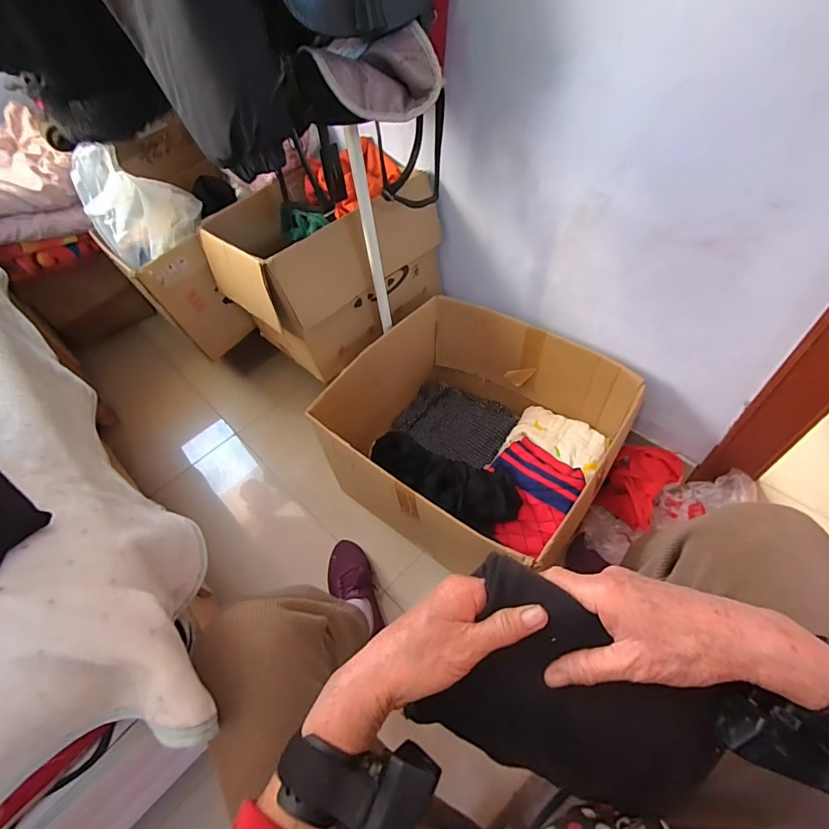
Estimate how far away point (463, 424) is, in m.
1.058
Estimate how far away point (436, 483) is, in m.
0.823
